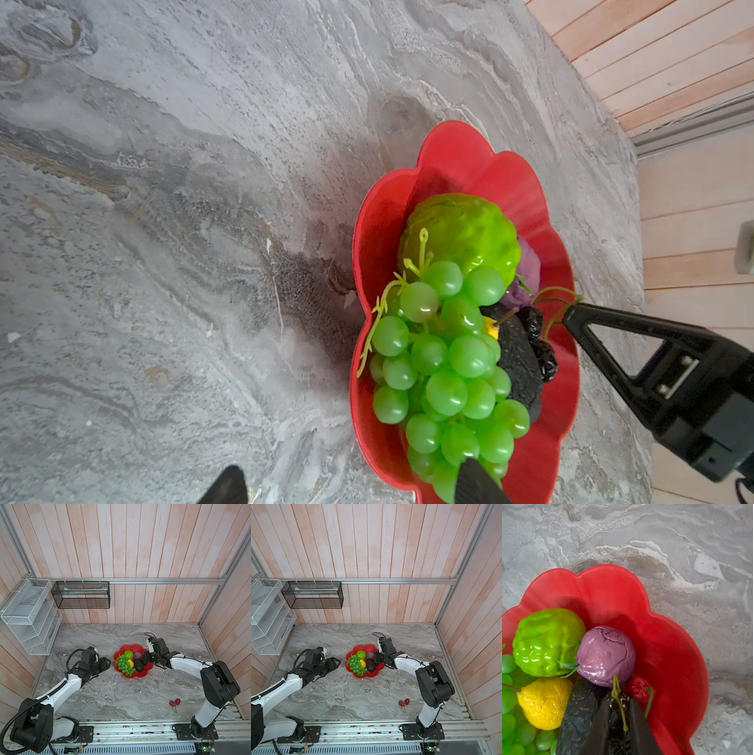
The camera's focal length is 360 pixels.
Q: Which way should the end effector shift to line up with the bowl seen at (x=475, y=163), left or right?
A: With respect to the fingers, the bowl seen at (x=475, y=163) is located on the right.
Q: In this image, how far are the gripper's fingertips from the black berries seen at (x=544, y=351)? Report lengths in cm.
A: The distance from the fingertips to the black berries seen at (x=544, y=351) is 23.4 cm.
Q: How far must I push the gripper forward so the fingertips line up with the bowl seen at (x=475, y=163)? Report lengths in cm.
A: Depth-wise, along the approach, the bowl seen at (x=475, y=163) lies in front of the fingers by 20.1 cm.
